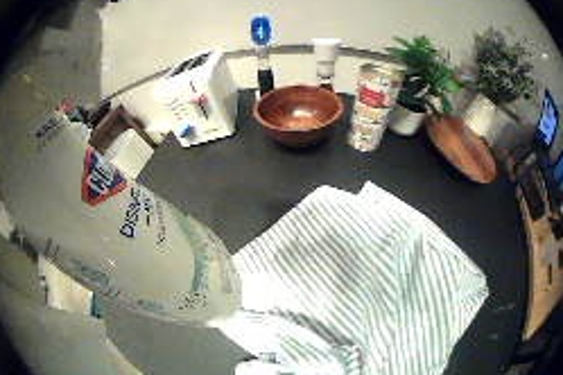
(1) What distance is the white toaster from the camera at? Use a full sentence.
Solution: The z-distance from the camera to the white toaster is 30.3cm.
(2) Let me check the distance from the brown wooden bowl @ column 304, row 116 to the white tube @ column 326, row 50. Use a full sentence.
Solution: As the crow flies, the brown wooden bowl @ column 304, row 116 to the white tube @ column 326, row 50 is 16.8cm.
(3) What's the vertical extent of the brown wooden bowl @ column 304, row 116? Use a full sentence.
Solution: As it sits, the brown wooden bowl @ column 304, row 116 is 9.3cm tall.
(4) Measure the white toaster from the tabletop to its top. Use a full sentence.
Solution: In this pose, the height of the white toaster is 18.3cm.
